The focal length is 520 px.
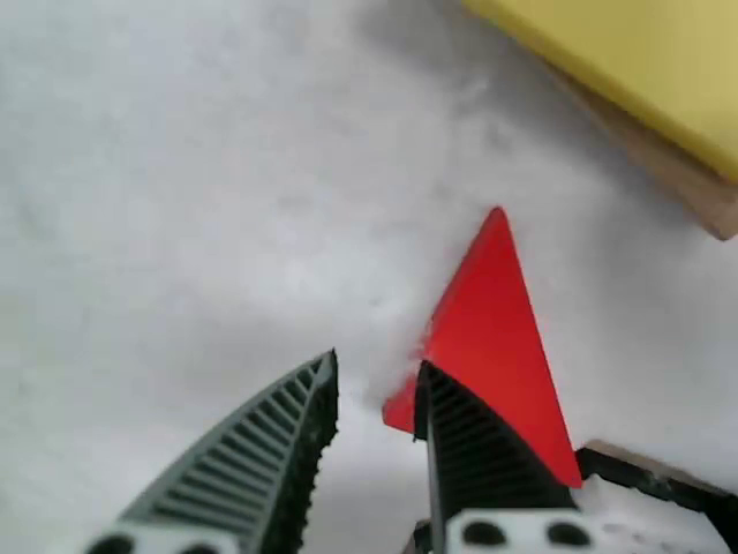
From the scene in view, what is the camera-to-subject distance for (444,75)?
104 millimetres

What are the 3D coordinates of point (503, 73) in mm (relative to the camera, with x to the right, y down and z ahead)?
(29, -39, 105)

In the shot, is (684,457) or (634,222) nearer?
(634,222)

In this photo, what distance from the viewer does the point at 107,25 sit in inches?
3.97

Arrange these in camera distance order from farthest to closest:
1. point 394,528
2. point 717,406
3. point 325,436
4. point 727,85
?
point 394,528 > point 717,406 > point 325,436 > point 727,85

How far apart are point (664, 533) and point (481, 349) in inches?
3.25

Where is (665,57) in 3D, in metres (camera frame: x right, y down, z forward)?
(0.054, -0.037, 0.092)

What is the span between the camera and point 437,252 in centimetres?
12.7

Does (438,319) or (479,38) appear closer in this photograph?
(479,38)

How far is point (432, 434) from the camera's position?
0.10 metres

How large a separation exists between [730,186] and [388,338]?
0.09 meters

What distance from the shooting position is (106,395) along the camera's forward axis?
0.504 ft

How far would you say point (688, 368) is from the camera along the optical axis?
0.489ft

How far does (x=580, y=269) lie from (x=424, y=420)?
54 mm

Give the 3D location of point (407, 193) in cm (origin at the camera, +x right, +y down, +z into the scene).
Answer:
(1.1, -1.7, 11.8)

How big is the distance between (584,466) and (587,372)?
0.03 m

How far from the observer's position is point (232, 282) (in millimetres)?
132

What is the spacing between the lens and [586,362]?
0.15 metres

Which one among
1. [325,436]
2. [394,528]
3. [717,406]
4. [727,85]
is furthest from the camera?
[394,528]

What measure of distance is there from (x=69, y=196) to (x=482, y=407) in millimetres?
102

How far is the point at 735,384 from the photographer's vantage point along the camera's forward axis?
0.15 meters

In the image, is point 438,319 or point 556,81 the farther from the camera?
point 438,319

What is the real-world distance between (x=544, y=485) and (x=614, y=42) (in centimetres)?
7.5
